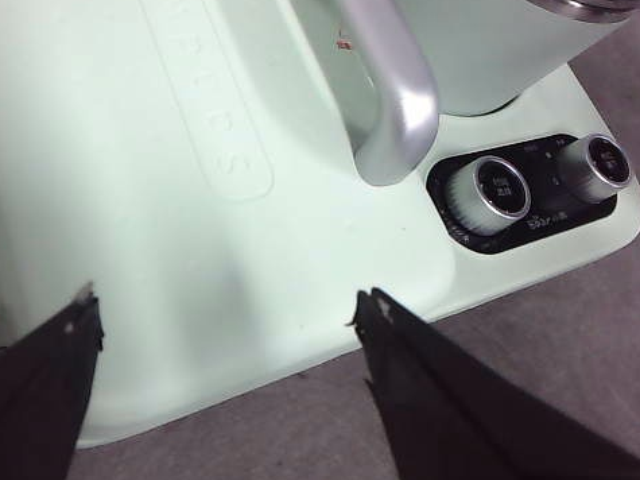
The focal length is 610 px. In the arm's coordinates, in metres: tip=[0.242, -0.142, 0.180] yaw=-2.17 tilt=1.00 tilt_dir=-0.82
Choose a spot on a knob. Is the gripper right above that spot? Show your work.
Knob: at (487, 193)
Spot straight below the gripper: (158, 396)
Offset right in the picture ≈ 0.148 m
Offset up in the picture ≈ 0.101 m
Picture right, in the arm's axes = (cos(yaw), sin(yaw)) = (cos(-2.17), sin(-2.17)) = (-0.564, -0.826)
Picture up, in the arm's axes = (-sin(yaw), cos(yaw)) = (0.826, -0.564)
Move = offset right · picture right + offset up · picture up = 0.148 · (-0.564, -0.826) + 0.101 · (0.826, -0.564) = (0.000, -0.179) m
Goal = tip + move = (0.242, -0.142) + (0.000, -0.179) = (0.242, -0.321) m
Distance to move = √(0.000² + (-0.179)²) = 0.179 m
Lined up (within 0.02 m)? 0.179 ≥ 0.02, so no
